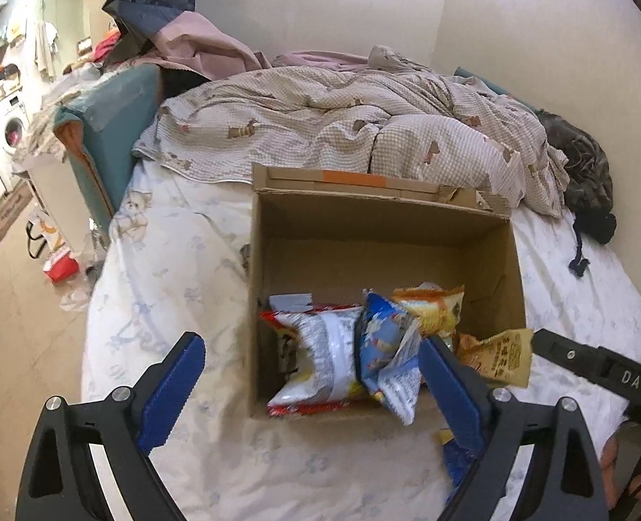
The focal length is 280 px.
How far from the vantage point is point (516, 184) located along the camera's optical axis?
48.2 cm

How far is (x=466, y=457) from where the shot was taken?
20.5 cm

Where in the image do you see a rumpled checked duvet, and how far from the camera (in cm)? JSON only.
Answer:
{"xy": [354, 121], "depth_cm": 51.2}

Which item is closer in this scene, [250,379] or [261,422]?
[250,379]

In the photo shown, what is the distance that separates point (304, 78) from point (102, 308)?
650 mm

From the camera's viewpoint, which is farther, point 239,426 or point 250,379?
point 239,426

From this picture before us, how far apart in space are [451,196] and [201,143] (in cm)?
52.2

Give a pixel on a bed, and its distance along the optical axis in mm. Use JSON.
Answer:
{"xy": [153, 260], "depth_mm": 351}

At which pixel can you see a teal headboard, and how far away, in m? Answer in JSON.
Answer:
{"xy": [108, 121], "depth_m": 0.332}

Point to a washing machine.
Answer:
(7,130)

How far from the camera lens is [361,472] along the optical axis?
21.6 cm

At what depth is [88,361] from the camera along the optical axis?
0.241 meters

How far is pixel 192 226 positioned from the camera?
0.407 m

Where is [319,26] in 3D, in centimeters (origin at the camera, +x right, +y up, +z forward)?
(1.1, 128.2, 110.6)

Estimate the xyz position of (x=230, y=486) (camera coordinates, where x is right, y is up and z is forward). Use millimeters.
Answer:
(-84, -217, 187)

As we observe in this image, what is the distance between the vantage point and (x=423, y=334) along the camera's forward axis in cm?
24.1

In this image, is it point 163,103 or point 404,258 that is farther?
point 163,103

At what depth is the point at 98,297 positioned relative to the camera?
308mm

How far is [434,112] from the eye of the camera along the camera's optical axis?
57.4 cm

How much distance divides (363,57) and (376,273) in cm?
141.0

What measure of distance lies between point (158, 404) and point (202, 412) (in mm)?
214
